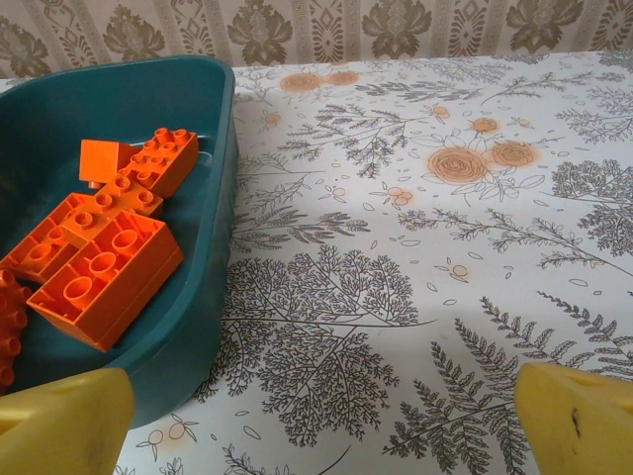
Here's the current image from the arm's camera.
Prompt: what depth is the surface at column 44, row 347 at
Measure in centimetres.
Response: The surface at column 44, row 347 has a depth from the camera of 20 centimetres.

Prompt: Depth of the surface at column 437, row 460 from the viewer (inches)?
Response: The distance between the lens and the surface at column 437, row 460 is 6 inches.

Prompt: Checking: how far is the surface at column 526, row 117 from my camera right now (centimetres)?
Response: The depth of the surface at column 526, row 117 is 30 centimetres.

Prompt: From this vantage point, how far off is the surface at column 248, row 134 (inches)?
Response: Seen from the camera, the surface at column 248, row 134 lies at a depth of 12 inches.

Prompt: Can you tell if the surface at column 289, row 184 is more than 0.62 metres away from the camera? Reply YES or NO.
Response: NO

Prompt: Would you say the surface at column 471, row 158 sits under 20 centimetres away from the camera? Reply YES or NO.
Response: NO

